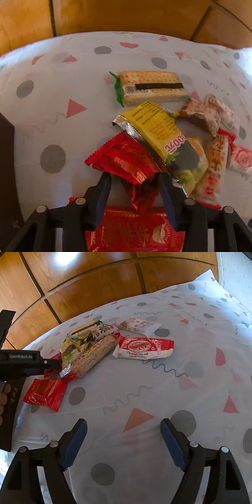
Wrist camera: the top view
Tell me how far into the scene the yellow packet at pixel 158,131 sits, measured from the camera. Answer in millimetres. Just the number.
135
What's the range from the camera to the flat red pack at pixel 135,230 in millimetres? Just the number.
96
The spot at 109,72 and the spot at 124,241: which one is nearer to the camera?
spot at 124,241
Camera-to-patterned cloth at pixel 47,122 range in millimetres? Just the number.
146
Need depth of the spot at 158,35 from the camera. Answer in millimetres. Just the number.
289
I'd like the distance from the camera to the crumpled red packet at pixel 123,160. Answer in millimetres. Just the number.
119
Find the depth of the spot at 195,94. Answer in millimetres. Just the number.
209
